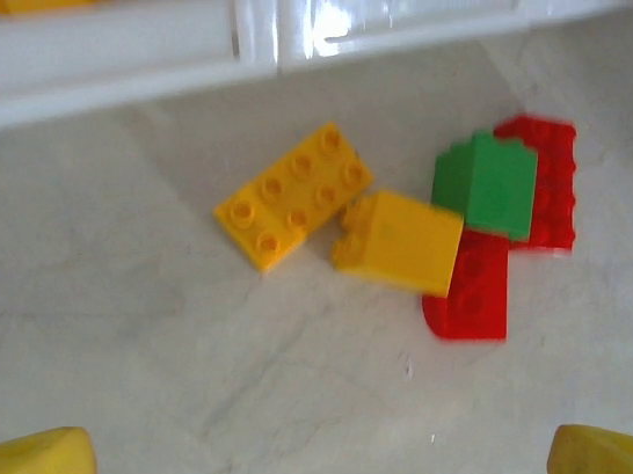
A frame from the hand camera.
### Sweeping the green brick seen at (484, 176) closer to the yellow-orange brick seen at (278, 209): fingers go on which side of the green brick seen at (484, 176), left or right, in the camera view?
right

### Which side of centre, left or right, is the only one the green brick seen at (484, 176) is absent from?
left

